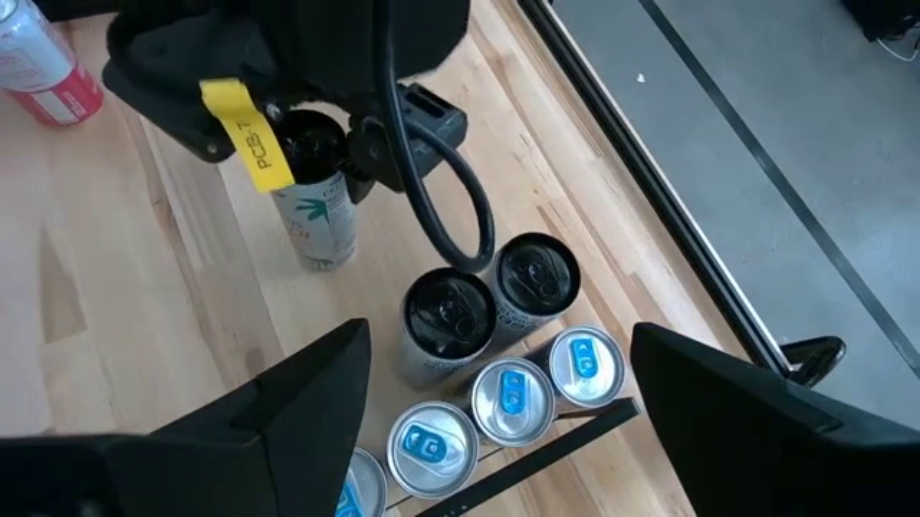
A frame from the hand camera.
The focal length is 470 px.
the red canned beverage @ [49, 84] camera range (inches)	16.4
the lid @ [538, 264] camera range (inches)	11.5
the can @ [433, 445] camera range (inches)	10.3
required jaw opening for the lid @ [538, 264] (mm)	53
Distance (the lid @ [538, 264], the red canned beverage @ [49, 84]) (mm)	468
